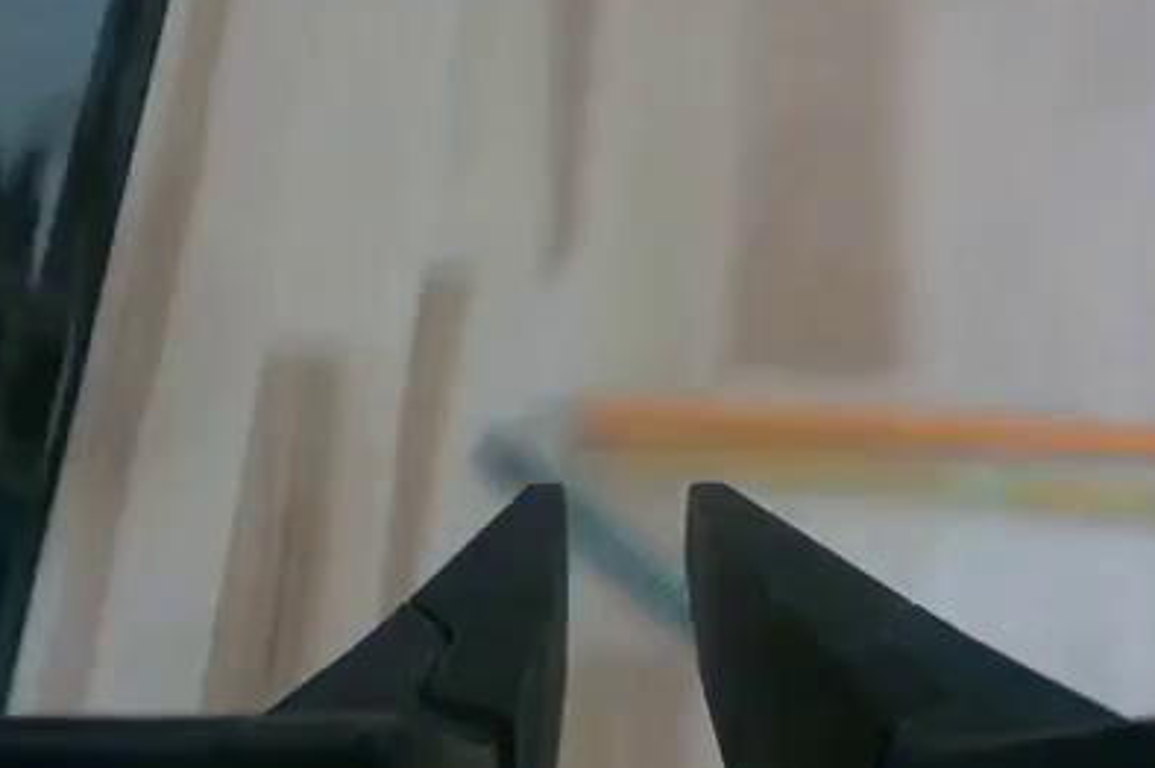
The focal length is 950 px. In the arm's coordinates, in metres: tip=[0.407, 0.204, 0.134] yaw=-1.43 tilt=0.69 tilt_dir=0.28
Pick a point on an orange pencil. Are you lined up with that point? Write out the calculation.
Orange pencil: at (921, 435)
Where the gripper would land if lowered vertically: (639, 603)
Error right in the image ≈ 0.076 m
Error up in the image ≈ 0.043 m
Image right, in the arm's axes = (cos(yaw), sin(yaw)) = (cos(-1.43), sin(-1.43)) = (0.140, -0.990)
Image up, in the arm's axes = (-sin(yaw), cos(yaw)) = (0.990, 0.140)
Move = error right · image right + error up · image up = 0.076 · (0.140, -0.990) + 0.043 · (0.990, 0.140) = (0.053, -0.069) m
Target = tip + move = (0.407, 0.204) + (0.053, -0.069) = (0.460, 0.135) m
Distance to move = √(0.053² + (-0.069)²) = 0.087 m
Lined up (within 0.02 m)? 0.087 ≥ 0.02, so no
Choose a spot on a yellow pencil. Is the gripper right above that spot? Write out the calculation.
Yellow pencil: at (1150, 508)
Where the gripper would land if lowered vertically: (639, 603)
Error right in the image ≈ 0.128 m
Error up in the image ≈ 0.022 m
Image right, in the arm's axes = (cos(yaw), sin(yaw)) = (cos(-1.43), sin(-1.43)) = (0.140, -0.990)
Image up, in the arm's axes = (-sin(yaw), cos(yaw)) = (0.990, 0.140)
Move = error right · image right + error up · image up = 0.128 · (0.140, -0.990) + 0.022 · (0.990, 0.140) = (0.040, -0.124) m
Target = tip + move = (0.407, 0.204) + (0.040, -0.124) = (0.447, 0.080) m
Distance to move = √(0.040² + (-0.124)²) = 0.130 m
Lined up (within 0.02 m)? 0.130 ≥ 0.02, so no
